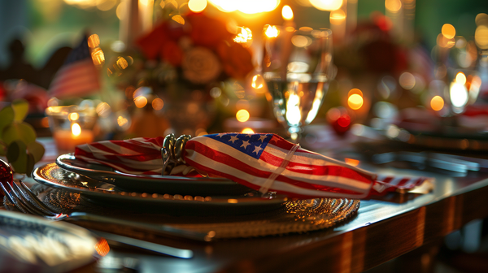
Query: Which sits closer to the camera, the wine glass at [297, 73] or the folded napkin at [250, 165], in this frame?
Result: folded napkin
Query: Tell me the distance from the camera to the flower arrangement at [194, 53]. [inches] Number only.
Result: 51.6
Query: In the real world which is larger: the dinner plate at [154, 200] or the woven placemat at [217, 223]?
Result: woven placemat
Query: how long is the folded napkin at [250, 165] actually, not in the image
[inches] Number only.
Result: 14.3
